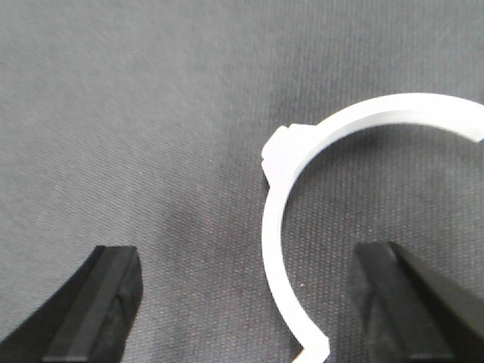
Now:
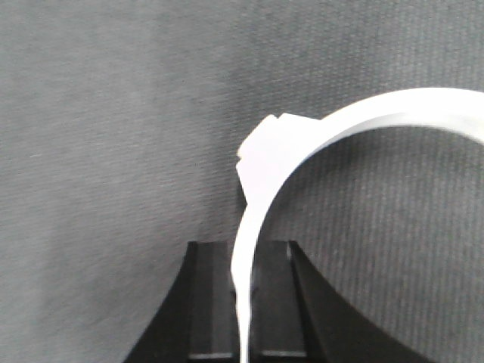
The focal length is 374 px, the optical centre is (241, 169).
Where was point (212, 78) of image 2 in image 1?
[266, 107]
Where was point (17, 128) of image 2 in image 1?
[126, 154]
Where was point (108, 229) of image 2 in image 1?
[193, 223]
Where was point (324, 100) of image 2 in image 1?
hidden
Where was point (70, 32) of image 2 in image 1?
[162, 83]
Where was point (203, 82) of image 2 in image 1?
[259, 110]
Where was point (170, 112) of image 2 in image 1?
[236, 134]
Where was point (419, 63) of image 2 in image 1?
[425, 83]
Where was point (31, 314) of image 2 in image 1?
hidden
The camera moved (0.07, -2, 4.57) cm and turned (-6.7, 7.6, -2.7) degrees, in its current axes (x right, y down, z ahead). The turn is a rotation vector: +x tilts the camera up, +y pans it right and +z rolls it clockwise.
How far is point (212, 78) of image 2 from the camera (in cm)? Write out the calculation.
In image 1: (266, 107)
Lens distortion: small
Corrected for the turn = (266, 107) rotated by (6.7, -7.6, 2.7) degrees = (220, 61)
Parallax in y = 61 - 78 = -17 px
Pixels from centre = 61 - 169 = -108 px
Depth = (focal length * move down - pixels from centre * move ahead) / parallax = (374 * (-2) - (-108) * 4.57) / (-17) = (-748 - (-493.56)) / (-17) = -254.44 / (-17) = 15.0 cm
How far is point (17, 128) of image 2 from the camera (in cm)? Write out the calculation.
In image 1: (126, 154)
Lens distortion: small
Corrected for the turn = (126, 154) rotated by (6.7, -7.6, 2.7) degrees = (69, 101)
Parallax in x = 69 - 17 = 52 px
Pixels from centre = 69 - 241 = -172 px
Depth = (focal length * move right - pixels from centre * move ahead) / parallax = (374 * 0.07 - (-172) * 4.57) / 52 = (26.18 - (-786.04)) / 52 = 812.22 / 52 = 15.6 cm
